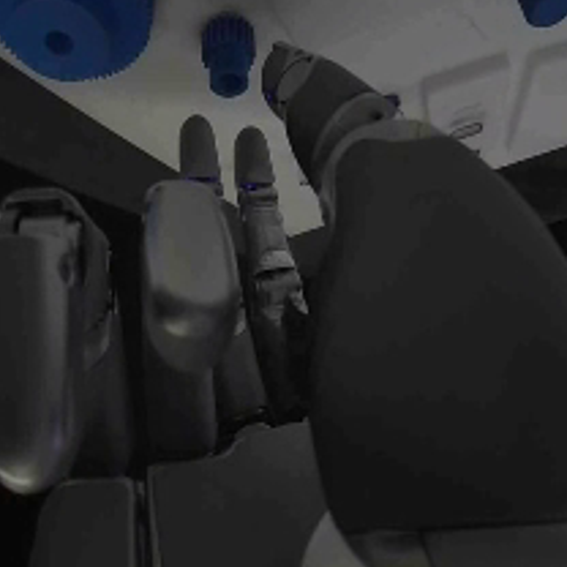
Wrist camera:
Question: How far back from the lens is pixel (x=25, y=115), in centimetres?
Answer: About 16.8 cm.

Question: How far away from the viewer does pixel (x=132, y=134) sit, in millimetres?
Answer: About 191 mm.

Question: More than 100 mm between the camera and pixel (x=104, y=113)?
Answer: Yes.

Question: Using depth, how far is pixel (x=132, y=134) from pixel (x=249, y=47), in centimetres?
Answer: About 9.5 cm.

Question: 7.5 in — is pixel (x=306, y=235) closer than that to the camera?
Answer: No.

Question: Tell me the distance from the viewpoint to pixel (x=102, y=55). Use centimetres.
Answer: About 11.0 cm.

